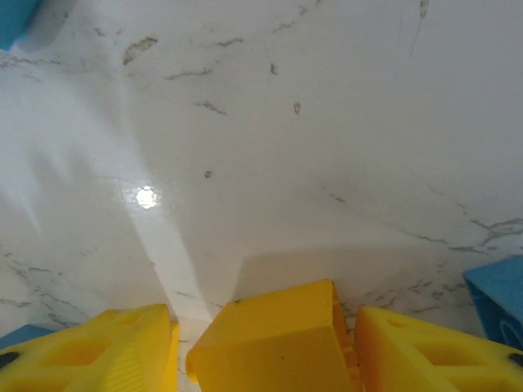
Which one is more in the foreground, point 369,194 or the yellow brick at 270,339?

yellow brick at 270,339

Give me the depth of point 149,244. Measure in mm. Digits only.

118

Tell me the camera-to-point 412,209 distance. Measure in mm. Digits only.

97

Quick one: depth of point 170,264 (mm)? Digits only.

117

